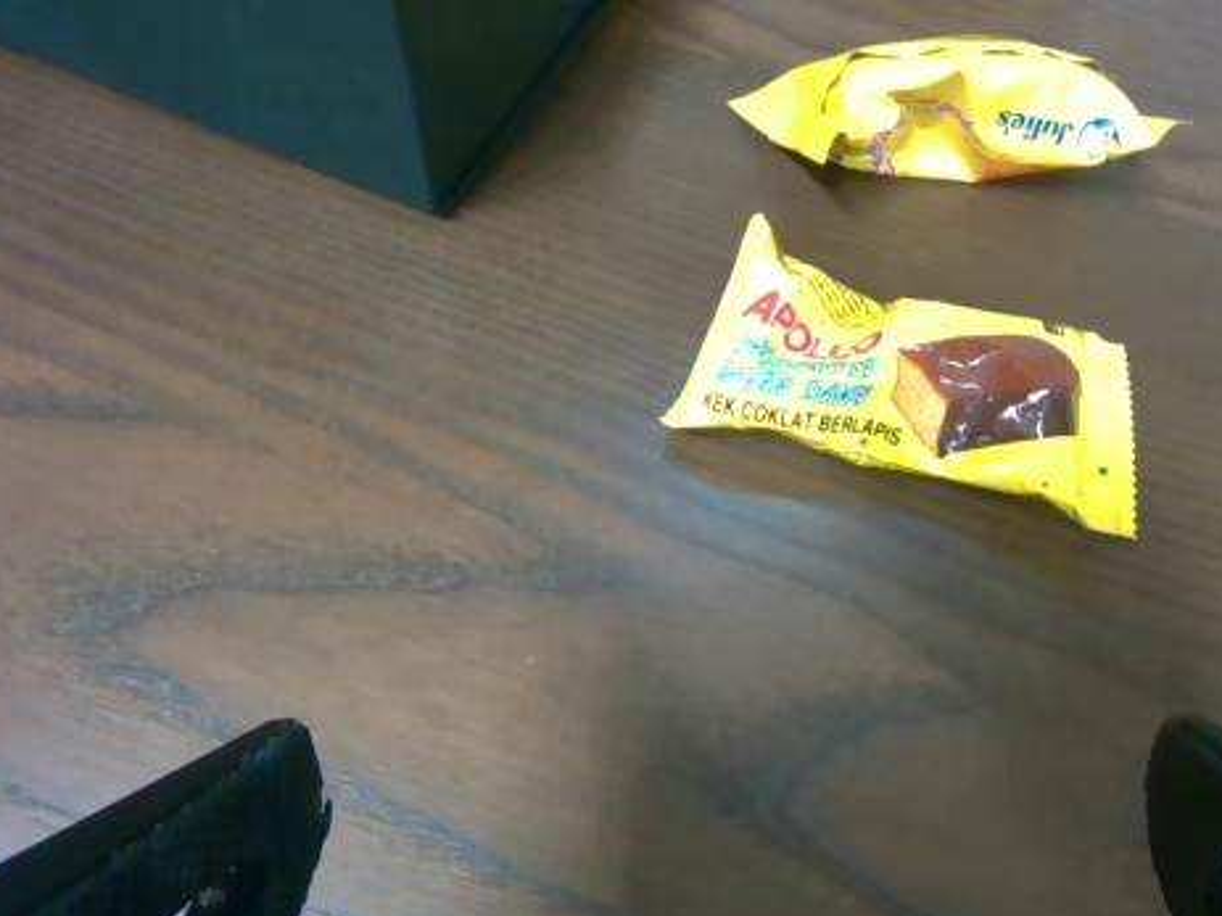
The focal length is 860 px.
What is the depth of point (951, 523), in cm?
20.7
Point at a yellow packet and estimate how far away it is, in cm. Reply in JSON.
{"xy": [959, 394], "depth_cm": 19.5}
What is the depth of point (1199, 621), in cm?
20.4
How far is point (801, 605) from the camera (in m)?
0.192
